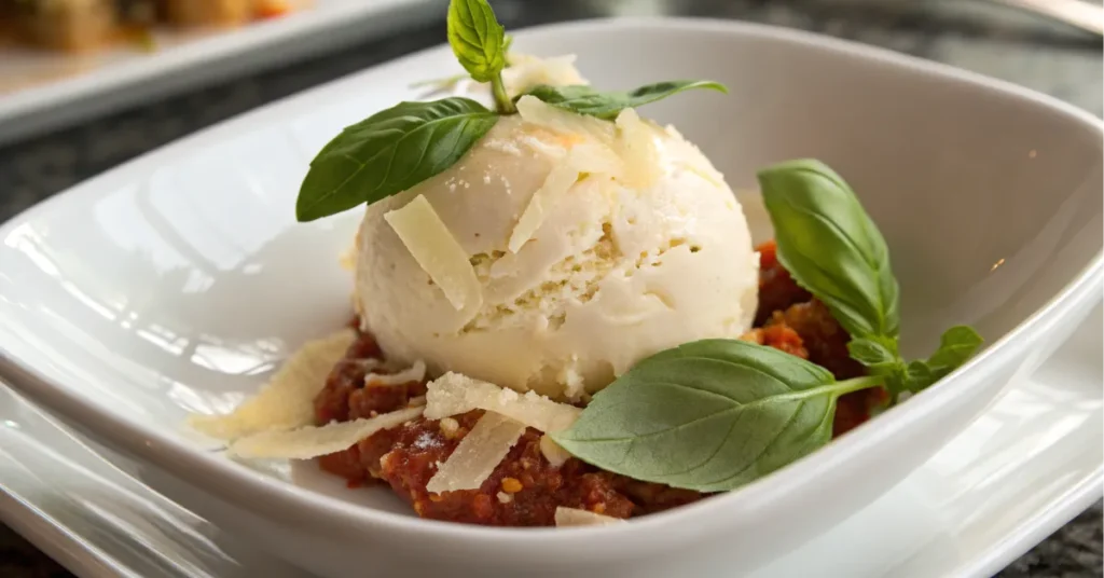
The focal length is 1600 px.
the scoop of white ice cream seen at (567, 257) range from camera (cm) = 26
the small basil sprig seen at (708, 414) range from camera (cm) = 23
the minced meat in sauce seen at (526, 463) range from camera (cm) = 24
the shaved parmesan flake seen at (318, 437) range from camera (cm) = 26
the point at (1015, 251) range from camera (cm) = 28
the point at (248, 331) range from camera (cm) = 30
